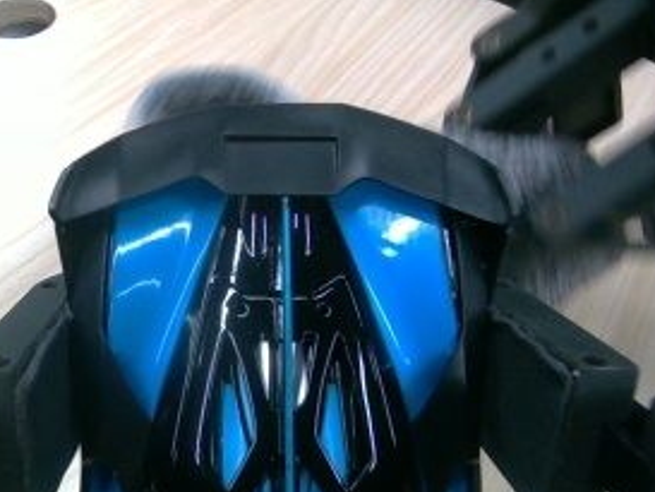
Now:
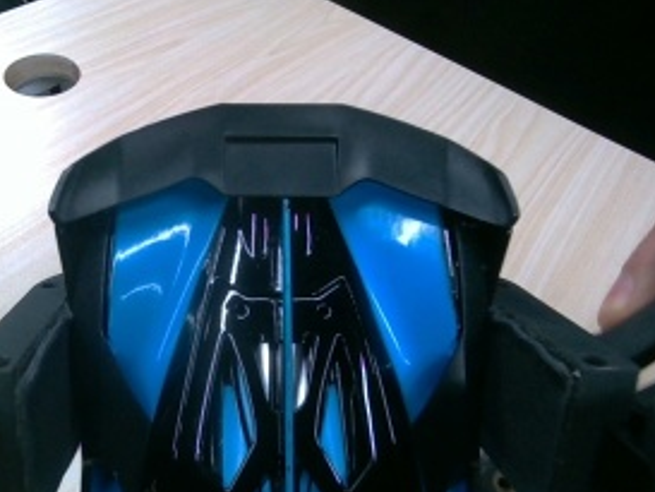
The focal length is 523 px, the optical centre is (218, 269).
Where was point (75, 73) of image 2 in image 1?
[51, 14]
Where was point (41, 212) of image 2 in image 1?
[28, 149]
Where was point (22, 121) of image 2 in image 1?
[1, 63]
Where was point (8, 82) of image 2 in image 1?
out of view
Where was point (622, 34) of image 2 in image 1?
out of view
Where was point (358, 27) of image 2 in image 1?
out of view
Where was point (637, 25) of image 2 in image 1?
out of view
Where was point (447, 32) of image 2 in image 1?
out of view
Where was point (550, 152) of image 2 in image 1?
hidden
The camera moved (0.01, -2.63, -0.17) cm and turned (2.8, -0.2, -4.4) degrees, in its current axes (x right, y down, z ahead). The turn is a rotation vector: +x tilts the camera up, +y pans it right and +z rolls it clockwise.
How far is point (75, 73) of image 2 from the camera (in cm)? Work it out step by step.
Match in image 1: (51, 14)
Lens distortion: small
Corrected for the turn = (51, 14) rotated by (-2.8, 0.2, 4.4) degrees = (75, 34)
Parallax in y = 34 − 73 = -39 px
Pixels from centre = 34 − 269 = -235 px
Depth = (focal length × move down − pixels from centre × move ahead) / parallax = (523 × (-2.63) − (-235) × (-0.17)) / (-39) = (-1375.49 − 39.95) / (-39) = -1415.44 / (-39) = 36.3 cm
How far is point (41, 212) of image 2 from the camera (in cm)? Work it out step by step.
Match in image 1: (28, 149)
Lens distortion: small
Corrected for the turn = (28, 149) rotated by (-2.8, 0.2, 4.4) degrees = (41, 162)
Parallax in y = 162 − 212 = -50 px
Pixels from centre = 162 − 269 = -107 px
Depth = (focal length × move down − pixels from centre × move ahead) / parallax = (523 × (-2.63) − (-107) × (-0.17)) / (-50) = (-1375.49 − 18.19) / (-50) = -1393.68 / (-50) = 27.9 cm
